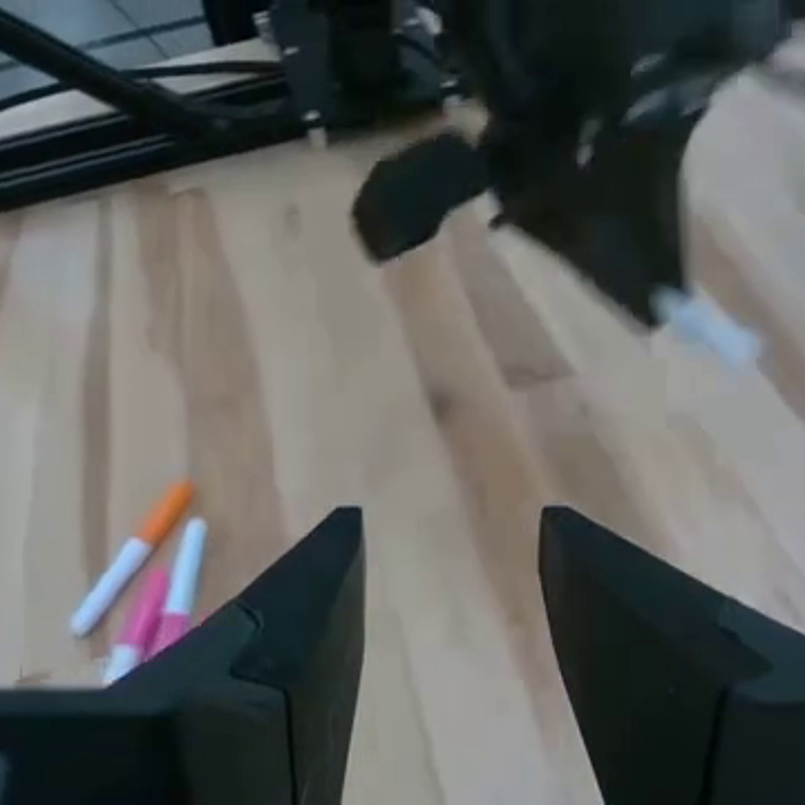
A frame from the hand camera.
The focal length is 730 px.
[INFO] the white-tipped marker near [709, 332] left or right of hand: right
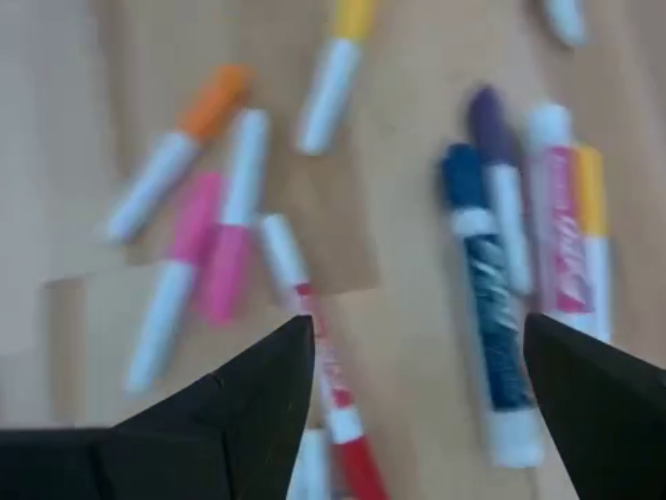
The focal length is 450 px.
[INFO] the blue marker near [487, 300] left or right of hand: right
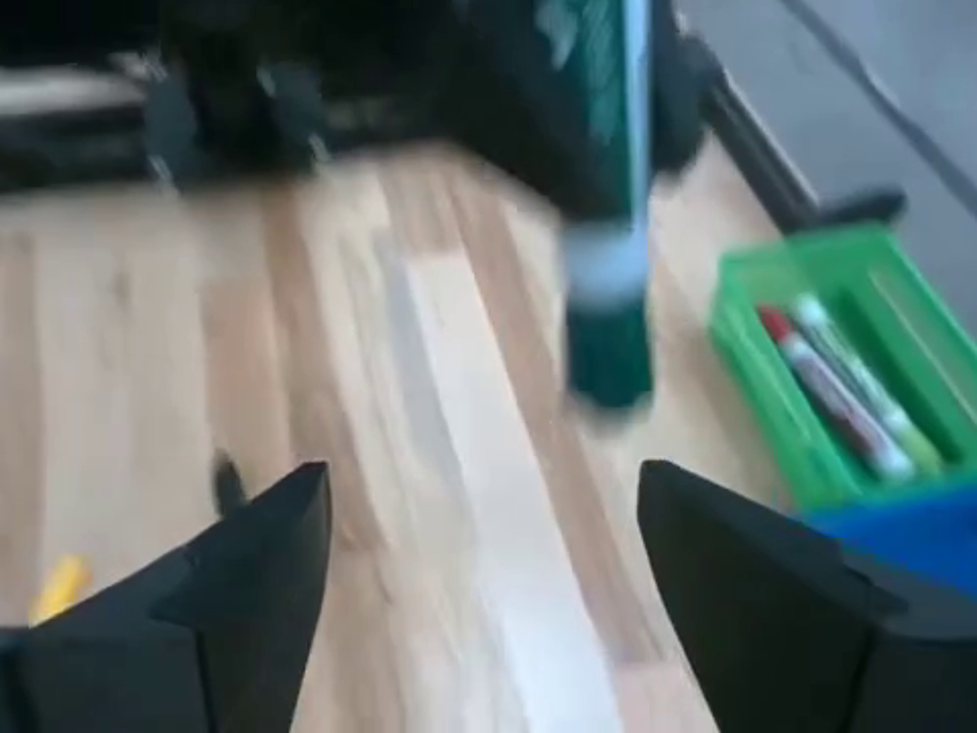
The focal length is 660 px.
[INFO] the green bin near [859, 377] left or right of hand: right
